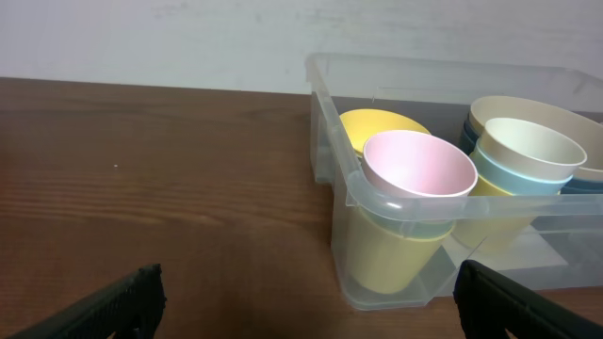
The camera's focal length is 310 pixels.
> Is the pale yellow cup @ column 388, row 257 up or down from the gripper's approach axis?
You'd move down.
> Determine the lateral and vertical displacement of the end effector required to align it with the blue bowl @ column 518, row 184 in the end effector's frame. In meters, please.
You'd move 0.18 m right and 0.05 m down.
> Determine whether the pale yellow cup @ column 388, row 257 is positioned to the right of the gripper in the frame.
Yep
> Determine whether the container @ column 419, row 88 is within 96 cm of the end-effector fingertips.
Yep
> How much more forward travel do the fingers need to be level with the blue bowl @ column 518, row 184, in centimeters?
That'd be 15 cm.
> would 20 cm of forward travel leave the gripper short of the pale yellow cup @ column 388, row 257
Nope
